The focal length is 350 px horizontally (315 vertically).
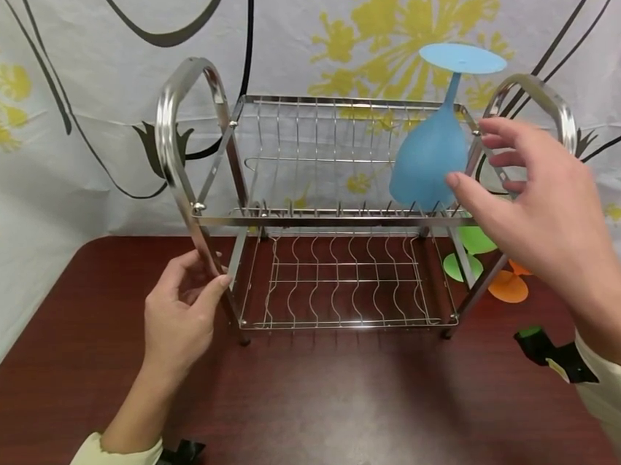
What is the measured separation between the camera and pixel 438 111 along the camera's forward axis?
32.6 centimetres

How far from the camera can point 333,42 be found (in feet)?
1.331

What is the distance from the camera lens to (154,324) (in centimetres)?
34.4

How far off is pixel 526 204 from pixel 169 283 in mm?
319

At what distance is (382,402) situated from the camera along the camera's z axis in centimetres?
46.9

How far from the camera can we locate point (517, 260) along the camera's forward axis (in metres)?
0.211

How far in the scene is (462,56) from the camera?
0.288 metres

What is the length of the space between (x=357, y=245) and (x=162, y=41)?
1.381ft

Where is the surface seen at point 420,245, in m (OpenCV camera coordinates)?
(0.215, 0.029, 0.655)

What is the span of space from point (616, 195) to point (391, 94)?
0.469m

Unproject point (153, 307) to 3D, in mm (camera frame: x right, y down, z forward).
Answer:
(-144, 78, 350)

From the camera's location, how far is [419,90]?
0.444 meters

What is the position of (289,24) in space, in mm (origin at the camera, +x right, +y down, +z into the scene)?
(-22, -259, 394)

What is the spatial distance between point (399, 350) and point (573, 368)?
1.012 feet

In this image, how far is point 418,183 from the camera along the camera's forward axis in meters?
0.359

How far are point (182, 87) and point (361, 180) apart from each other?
1.107ft

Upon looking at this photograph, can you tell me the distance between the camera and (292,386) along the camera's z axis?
490 mm
